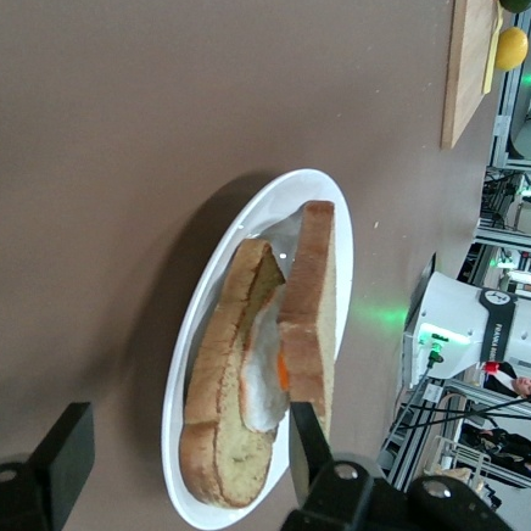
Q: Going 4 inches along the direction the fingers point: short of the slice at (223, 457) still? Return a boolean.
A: False
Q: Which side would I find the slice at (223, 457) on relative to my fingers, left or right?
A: Right
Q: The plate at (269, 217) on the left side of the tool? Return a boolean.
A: False
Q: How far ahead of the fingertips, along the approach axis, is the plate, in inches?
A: 5.0 inches
